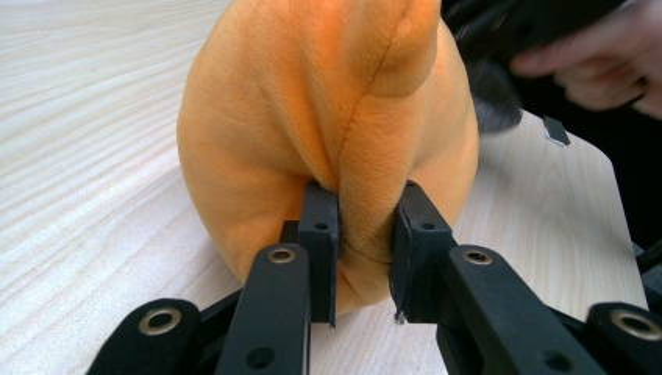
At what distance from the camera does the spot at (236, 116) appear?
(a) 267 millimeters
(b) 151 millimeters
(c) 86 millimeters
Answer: c
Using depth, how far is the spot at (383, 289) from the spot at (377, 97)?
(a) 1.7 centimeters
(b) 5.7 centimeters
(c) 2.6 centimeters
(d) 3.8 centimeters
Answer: b
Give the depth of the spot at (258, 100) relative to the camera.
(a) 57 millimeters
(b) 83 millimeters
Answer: b
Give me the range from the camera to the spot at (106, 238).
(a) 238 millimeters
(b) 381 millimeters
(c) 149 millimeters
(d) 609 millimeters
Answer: c
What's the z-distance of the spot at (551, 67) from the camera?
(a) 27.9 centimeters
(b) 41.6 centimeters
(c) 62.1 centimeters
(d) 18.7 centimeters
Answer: d
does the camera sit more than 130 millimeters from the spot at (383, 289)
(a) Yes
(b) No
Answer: b
